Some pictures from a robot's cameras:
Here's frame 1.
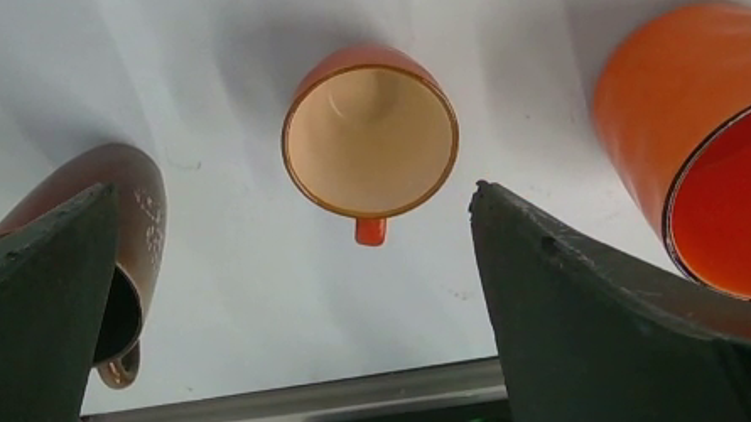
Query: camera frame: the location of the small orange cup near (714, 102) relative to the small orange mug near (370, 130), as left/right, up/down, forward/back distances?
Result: Right by 10.2 cm, then up by 1.0 cm, then back by 7.7 cm.
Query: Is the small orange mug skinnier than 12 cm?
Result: Yes.
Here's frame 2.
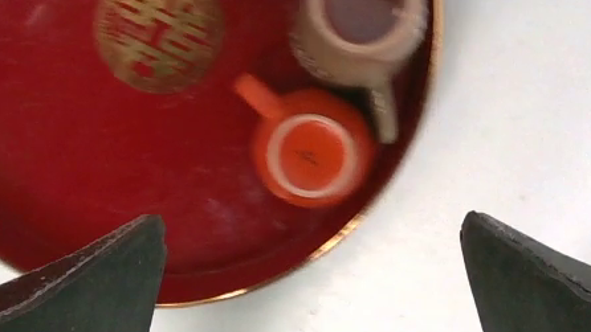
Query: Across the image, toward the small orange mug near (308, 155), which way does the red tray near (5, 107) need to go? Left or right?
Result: Right.
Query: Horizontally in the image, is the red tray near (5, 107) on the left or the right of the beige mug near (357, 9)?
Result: Left.
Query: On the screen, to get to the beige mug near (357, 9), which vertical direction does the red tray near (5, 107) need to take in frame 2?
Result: Up.
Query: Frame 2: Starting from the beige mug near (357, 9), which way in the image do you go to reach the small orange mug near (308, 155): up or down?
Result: Down.
